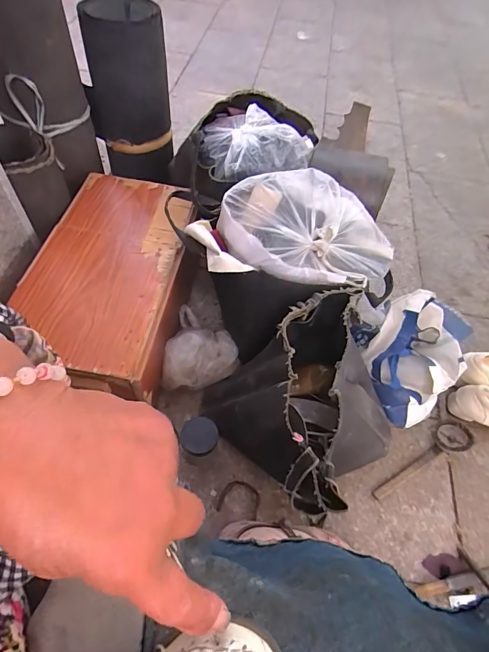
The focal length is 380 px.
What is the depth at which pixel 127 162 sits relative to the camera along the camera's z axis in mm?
923

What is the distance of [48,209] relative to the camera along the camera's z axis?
748 millimetres

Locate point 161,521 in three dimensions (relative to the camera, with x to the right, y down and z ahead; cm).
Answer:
(-3.6, 8.5, 16.5)

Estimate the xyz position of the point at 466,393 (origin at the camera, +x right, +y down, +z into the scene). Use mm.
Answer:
(436, 132, 740)

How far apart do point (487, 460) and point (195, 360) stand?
1.956 ft

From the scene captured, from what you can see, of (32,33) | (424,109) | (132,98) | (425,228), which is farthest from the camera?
(424,109)

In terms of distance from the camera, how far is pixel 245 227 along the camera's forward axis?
0.63 metres

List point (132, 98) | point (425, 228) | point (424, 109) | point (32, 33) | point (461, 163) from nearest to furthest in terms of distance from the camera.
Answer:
1. point (32, 33)
2. point (132, 98)
3. point (425, 228)
4. point (461, 163)
5. point (424, 109)

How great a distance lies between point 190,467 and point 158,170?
0.72 meters

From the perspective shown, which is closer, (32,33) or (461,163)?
(32,33)

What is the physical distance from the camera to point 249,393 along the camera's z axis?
0.60 metres

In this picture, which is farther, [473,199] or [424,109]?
[424,109]

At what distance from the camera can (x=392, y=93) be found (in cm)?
143.8

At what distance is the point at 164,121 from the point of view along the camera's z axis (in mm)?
872

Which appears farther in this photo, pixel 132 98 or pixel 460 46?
pixel 460 46

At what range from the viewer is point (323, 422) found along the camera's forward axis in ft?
2.19

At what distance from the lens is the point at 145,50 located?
2.445 ft

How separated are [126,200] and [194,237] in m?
0.25

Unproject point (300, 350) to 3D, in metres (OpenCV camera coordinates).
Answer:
(0.112, 0.049, 0.753)

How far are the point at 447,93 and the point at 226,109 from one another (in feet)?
3.36

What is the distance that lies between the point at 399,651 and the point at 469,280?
3.064 feet

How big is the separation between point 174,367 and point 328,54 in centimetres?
154.2

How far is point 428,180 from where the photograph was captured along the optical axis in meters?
1.18
